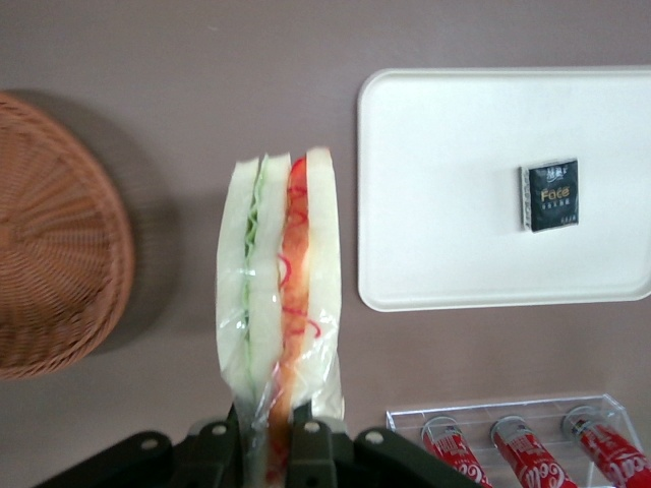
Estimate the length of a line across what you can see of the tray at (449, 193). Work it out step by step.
Physical size ≈ 27.2 cm
Opposite edges: (503, 69), (505, 305)
Size in the image = √((505 − 503)² + (305 − 69)²) = 236 px
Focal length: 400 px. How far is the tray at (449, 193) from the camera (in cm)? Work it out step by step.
Distance = focal length × physical size ÷ size in the image = 400 × 27.2 ÷ 236 = 46.1 cm
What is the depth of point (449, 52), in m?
0.406
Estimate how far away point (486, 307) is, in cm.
48.9
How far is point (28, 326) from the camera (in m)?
0.442
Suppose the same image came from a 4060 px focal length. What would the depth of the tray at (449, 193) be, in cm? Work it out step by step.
Distance = focal length × physical size ÷ size in the image = 4060 × 27.2 ÷ 236 = 467.9 cm
